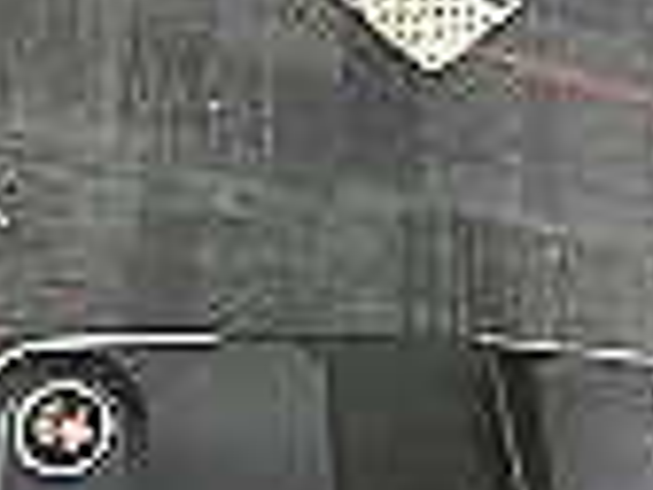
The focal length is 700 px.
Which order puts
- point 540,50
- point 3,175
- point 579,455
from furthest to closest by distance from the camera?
point 540,50, point 3,175, point 579,455

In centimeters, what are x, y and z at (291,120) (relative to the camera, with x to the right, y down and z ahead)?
(-4.0, -14.6, 84.4)

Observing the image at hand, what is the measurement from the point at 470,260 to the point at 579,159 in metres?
0.262

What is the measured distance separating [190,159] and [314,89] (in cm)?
18.6

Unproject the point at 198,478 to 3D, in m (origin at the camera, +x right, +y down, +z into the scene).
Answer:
(-0.080, 0.147, 0.433)

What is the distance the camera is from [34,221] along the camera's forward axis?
2.306 feet

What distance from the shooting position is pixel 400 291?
85.1cm

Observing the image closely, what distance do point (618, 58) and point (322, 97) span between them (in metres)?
0.527

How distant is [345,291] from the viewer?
0.821 metres

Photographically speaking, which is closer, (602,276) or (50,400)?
(50,400)

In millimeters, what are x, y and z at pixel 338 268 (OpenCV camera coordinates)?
(15, 28, 825)

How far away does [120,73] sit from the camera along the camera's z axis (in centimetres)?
77.3

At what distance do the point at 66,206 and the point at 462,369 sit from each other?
42.5 centimetres

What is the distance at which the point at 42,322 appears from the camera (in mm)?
683

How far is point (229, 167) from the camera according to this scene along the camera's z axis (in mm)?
799

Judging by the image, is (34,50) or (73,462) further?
(34,50)

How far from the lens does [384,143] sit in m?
0.889

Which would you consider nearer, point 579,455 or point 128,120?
point 579,455

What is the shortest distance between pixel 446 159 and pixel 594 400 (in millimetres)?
427

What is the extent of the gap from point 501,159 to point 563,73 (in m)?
0.195

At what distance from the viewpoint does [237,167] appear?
802 mm

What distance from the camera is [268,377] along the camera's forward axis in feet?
1.561

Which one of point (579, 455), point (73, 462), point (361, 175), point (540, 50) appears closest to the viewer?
point (73, 462)
